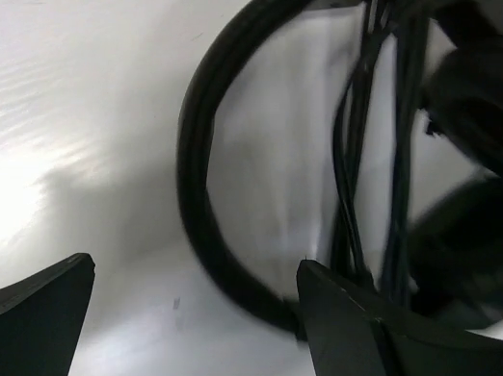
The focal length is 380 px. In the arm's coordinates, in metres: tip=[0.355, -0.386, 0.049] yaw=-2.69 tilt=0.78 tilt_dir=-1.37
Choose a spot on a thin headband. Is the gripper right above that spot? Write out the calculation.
Thin headband: at (194, 171)
Where the gripper would land: (180, 248)
Offset right in the image ~ 0.002 m
Offset up in the image ~ 0.037 m
Image right, in the arm's axes = (cos(yaw), sin(yaw)) = (cos(-2.69), sin(-2.69)) = (-0.900, -0.436)
Image up, in the arm's axes = (-sin(yaw), cos(yaw)) = (0.436, -0.900)
Move = offset right * image right + offset up * image up = 0.002 * (-0.900, -0.436) + 0.037 * (0.436, -0.900) = (0.014, -0.034) m
Target = tip + move = (0.355, -0.386) + (0.014, -0.034) = (0.369, -0.420) m
Distance to move = sqrt(0.014**2 + (-0.034)**2) = 0.037 m
Lined up (within 0.02 m)? 0.037 >= 0.02, so no
